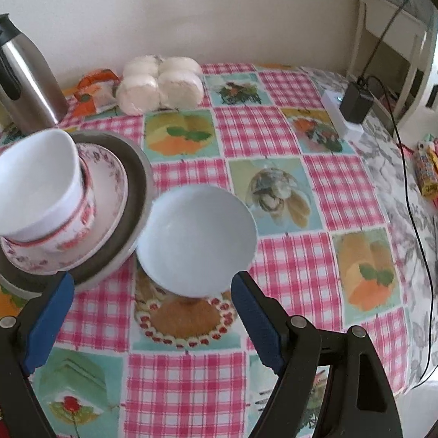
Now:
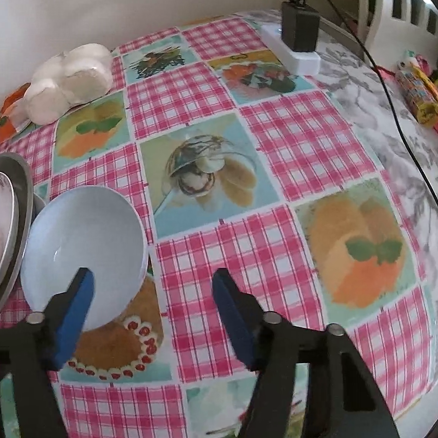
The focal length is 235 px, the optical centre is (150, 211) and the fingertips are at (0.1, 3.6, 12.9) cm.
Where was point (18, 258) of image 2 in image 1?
[137, 230]
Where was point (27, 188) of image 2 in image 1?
[144, 170]
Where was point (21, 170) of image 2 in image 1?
[131, 152]
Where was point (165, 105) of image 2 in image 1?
[249, 135]
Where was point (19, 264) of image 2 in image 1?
[139, 235]
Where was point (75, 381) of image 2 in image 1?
[147, 350]
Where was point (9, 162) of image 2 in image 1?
[115, 141]
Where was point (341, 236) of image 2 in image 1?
[356, 261]
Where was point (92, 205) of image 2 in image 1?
[209, 202]
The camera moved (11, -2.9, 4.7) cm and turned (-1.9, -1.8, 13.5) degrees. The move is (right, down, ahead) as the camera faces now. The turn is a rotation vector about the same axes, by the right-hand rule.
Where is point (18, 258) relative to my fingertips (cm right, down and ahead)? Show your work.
Same point in image 1: (137, 230)
Lens distortion: too large to triangulate
Estimated depth ≈ 17.4 cm
Right of the camera ≈ -11.2 cm
Down from the camera ≈ 4.0 cm
Offset = (right, down, depth) - fingertips = (-11.2, 4.0, 17.4) - (0.1, 3.6, 12.9) = (-11.3, 0.4, 4.5) cm
Between the fingers? no
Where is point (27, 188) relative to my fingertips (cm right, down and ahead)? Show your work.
Same point in image 1: (144, 170)
Lens distortion: too large to triangulate
Estimated depth ≈ 20.6 cm
Right of the camera ≈ -12.0 cm
Down from the camera ≈ -2.2 cm
Offset = (right, down, depth) - fingertips = (-12.0, -2.2, 20.6) - (0.1, 3.6, 12.9) = (-12.1, -5.8, 7.7) cm
Between the fingers? no
